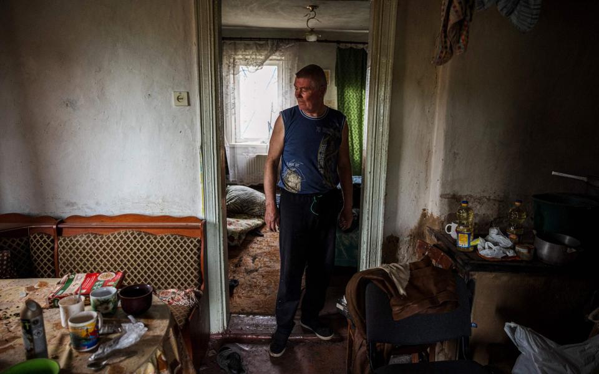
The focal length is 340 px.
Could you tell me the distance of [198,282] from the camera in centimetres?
230

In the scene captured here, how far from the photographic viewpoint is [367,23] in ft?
19.2

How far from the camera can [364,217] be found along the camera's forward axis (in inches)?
94.2

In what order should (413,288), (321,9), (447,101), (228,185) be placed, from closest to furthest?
(413,288) < (447,101) < (321,9) < (228,185)

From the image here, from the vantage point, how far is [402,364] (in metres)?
1.50

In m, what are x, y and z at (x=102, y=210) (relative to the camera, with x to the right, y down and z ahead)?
(-1.36, 0.16, 2.36)

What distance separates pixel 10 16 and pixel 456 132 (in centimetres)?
286

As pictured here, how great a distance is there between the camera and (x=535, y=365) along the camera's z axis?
4.57 feet

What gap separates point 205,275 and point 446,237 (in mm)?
1610

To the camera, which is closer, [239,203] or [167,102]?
[167,102]

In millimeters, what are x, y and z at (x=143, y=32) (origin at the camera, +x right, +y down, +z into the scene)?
(-974, -966, 2152)

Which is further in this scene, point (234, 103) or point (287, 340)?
point (234, 103)

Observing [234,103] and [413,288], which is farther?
[234,103]

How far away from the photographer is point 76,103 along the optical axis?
87.3 inches

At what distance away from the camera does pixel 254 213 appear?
502 centimetres

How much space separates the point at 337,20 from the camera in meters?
5.61

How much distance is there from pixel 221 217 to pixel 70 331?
1280 mm

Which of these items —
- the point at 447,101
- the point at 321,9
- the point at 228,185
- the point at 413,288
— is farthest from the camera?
the point at 228,185

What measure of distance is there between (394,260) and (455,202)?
589 millimetres

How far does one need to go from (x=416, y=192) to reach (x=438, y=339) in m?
1.09

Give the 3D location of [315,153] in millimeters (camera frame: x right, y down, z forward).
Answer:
(99, -207, 2133)

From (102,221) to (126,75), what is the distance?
38.7 inches

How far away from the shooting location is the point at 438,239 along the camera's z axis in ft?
7.08
